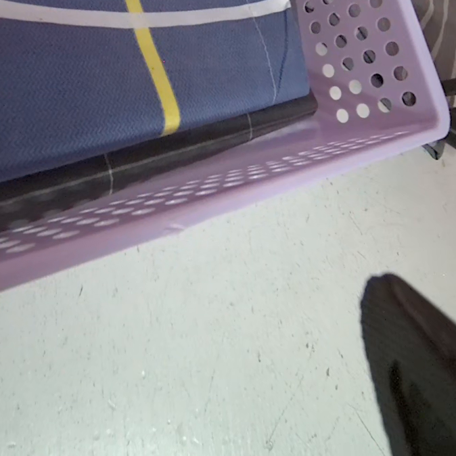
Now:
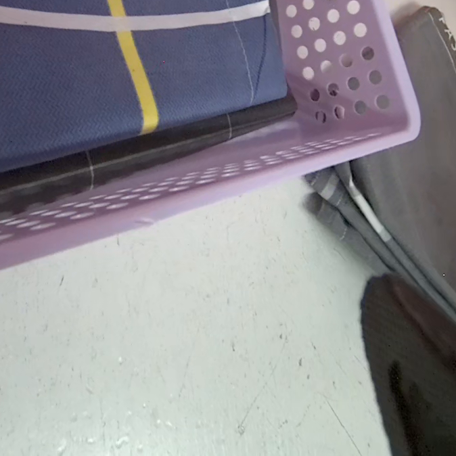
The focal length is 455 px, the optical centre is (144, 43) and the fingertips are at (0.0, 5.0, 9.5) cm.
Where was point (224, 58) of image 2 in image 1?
[245, 55]
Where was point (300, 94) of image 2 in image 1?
[321, 93]
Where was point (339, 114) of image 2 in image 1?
[363, 112]
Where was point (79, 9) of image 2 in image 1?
[95, 5]
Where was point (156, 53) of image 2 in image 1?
[176, 50]
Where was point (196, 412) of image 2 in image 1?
[223, 427]
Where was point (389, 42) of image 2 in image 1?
[414, 37]
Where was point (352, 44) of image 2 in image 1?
[375, 40]
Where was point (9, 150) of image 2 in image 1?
[27, 154]
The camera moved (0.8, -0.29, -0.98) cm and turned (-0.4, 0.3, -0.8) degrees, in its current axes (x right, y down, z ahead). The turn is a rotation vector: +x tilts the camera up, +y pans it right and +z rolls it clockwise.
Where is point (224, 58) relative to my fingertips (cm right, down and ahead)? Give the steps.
Same point in image 1: (245, 55)
Lens distortion: small
Without the rotation = (245, 55) rotated by (0.4, -0.3, 0.8) degrees = (242, 53)
Disparity in x = 242 - 224 = 18 px
Pixels from centre = 242 - 144 = 98 px
Depth = (focal length · move right - pixels from centre · move ahead) / disparity = (455 · 0.8 - 98 · (-0.98)) / 18 = (364 - (-96.04)) / 18 = 460.04 / 18 = 25.6 cm
Right of the camera = (x - centre x) · depth / focal length = (224 - 144) · 25.6 / 455 = 4.5 cm
Down from the camera = (y - centre y) · depth / focal length = (58 - 43) · 25.6 / 455 = 0.8 cm
From the fingertips = (right, down, depth) - fingertips = (4.5, 0.8, 25.6) - (0.0, 5.0, 9.5) = (4.5, -4.2, 16.1) cm
If I closed now, would that point be between the fingertips? no
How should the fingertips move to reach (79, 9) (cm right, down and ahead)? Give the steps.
Same point in image 1: (95, 5)
Lens distortion: small
Without the rotation = (95, 5) rotated by (0.4, -0.3, 0.8) degrees = (93, 1)
Disparity in x = 93 - 79 = 14 px
Pixels from centre = 93 - 144 = -51 px
Depth = (focal length · move right - pixels from centre · move ahead) / disparity = (455 · 0.8 - (-51) · (-0.98)) / 14 = (364 - 49.98) / 14 = 314.02 / 14 = 22.4 cm
Right of the camera = (x - centre x) · depth / focal length = (79 - 144) · 22.4 / 455 = -3.2 cm
Down from the camera = (y - centre y) · depth / focal length = (9 - 43) · 22.4 / 455 = -1.7 cm
From the fingertips = (right, down, depth) - fingertips = (-3.2, -1.7, 22.4) - (0.0, 5.0, 9.5) = (-3.2, -6.7, 12.9) cm
If I closed now, would that point be between the fingertips? no
